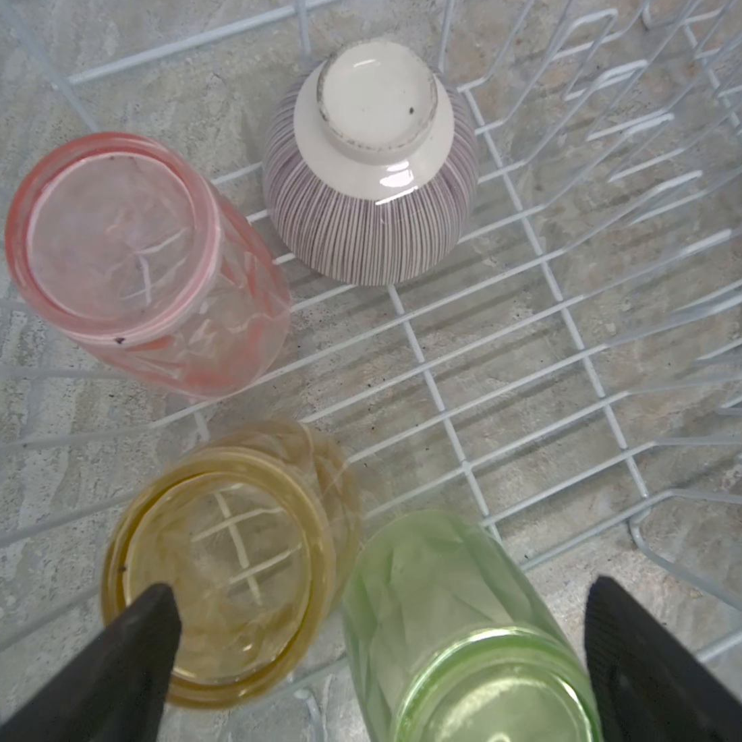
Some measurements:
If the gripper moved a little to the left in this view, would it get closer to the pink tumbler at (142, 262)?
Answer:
Yes.
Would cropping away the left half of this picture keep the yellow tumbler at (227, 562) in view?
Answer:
No.
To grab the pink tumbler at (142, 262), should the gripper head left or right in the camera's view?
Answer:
Left.
